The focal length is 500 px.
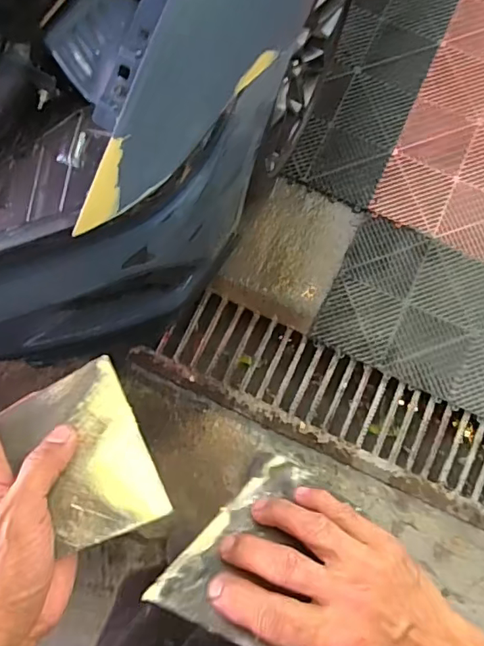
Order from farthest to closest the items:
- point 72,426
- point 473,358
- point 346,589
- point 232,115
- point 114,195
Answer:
point 473,358 > point 232,115 > point 114,195 > point 72,426 > point 346,589

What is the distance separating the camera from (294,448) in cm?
132.6

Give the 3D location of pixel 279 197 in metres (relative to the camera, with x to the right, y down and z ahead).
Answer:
(0.110, -0.363, 1.414)

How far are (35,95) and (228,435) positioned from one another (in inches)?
36.66

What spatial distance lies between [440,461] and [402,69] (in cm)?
117.5

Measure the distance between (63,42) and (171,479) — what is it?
100.4 cm

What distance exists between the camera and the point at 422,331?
1346 mm

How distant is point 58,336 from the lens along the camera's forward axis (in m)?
1.142

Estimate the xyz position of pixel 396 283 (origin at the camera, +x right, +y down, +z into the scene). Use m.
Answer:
(0.434, -0.112, 1.372)

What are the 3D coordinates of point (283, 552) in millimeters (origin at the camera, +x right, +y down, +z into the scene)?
(27, 144, 323)

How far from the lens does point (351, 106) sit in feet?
4.816

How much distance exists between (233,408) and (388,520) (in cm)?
47.1

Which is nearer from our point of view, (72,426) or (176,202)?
(72,426)

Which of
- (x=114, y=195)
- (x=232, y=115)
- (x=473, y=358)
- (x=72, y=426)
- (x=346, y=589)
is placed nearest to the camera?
(x=346, y=589)

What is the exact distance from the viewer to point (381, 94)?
147.9 centimetres

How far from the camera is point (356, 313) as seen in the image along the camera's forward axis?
135.8cm

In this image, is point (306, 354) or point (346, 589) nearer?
point (346, 589)

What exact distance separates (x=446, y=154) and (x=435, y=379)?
2.206ft

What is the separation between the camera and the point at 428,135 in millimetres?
1443

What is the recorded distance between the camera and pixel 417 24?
1.526 m

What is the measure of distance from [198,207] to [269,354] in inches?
25.63

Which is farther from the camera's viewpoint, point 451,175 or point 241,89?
point 451,175

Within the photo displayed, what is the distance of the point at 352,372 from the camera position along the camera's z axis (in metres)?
1.352
